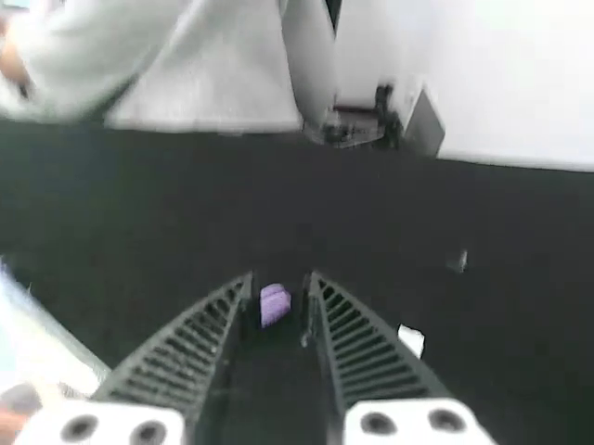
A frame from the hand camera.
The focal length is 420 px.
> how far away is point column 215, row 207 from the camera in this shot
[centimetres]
41.3 cm
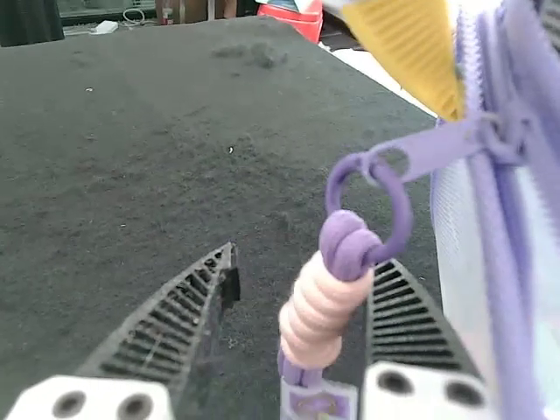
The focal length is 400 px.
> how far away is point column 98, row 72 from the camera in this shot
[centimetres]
53.4 cm
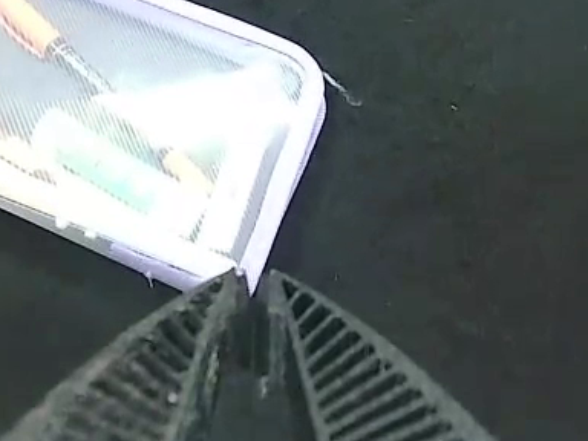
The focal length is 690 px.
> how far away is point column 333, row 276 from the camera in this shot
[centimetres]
33.4 cm
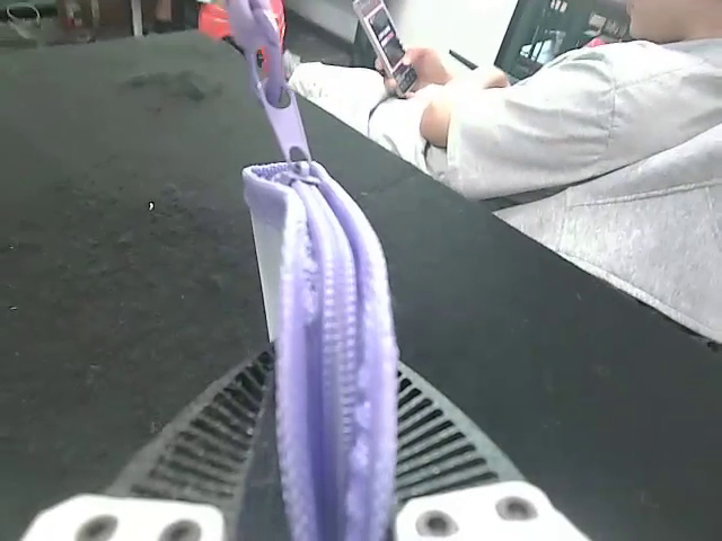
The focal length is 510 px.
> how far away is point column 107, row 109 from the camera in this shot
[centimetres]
50.2 cm
